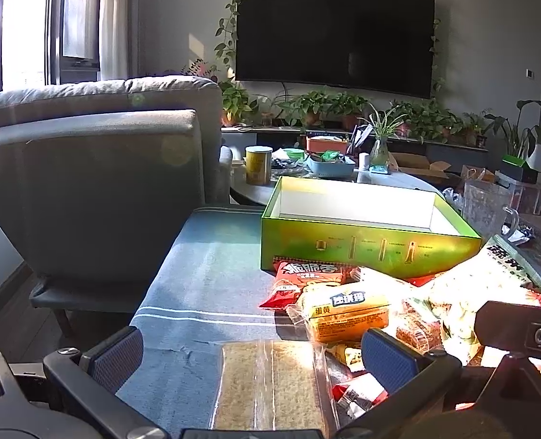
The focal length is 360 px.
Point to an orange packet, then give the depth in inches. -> x=346, y=315, 9.8 inches
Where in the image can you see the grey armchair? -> x=96, y=185
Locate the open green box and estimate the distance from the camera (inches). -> x=365, y=242, 14.1 inches
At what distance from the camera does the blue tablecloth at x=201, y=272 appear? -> Around 14.6 inches.
